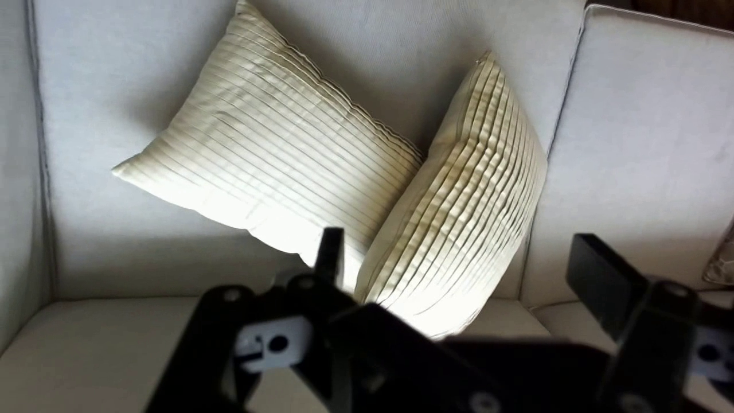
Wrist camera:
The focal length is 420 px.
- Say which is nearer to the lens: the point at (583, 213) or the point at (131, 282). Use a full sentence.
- In this photo, of the point at (583, 213) and the point at (131, 282), the one closer to the camera is the point at (131, 282).
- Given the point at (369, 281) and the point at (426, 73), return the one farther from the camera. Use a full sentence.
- In terms of distance to the camera, between the point at (369, 281) and the point at (426, 73) the larger belongs to the point at (426, 73).
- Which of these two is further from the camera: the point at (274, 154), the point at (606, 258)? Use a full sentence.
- From the camera's viewpoint, the farther of the point at (274, 154) and the point at (606, 258) is the point at (274, 154).
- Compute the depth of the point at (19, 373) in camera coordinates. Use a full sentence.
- Measured from the camera, the point at (19, 373) is 540 mm away.
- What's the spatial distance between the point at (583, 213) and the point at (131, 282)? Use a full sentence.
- Measured point to point, the point at (583, 213) and the point at (131, 282) are 861 mm apart.
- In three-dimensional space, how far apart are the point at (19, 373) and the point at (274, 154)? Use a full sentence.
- The distance separating the point at (19, 373) and the point at (274, 154) is roughly 429 mm.
